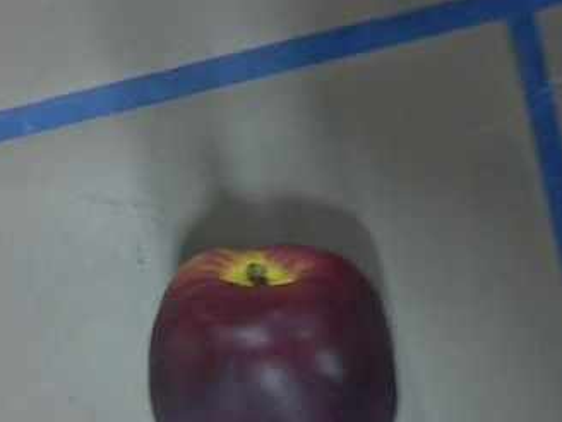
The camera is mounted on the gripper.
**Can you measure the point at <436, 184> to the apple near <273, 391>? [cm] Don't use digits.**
Nine centimetres

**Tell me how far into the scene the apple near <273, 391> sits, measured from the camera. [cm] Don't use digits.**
Twenty-three centimetres

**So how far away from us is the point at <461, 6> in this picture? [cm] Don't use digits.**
Twenty-six centimetres

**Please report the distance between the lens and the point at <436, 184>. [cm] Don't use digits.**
Twenty-seven centimetres

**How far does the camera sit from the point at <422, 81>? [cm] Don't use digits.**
Twenty-six centimetres

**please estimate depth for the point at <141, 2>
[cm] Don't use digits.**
Twenty-six centimetres

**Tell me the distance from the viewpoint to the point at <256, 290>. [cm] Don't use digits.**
Twenty-four centimetres

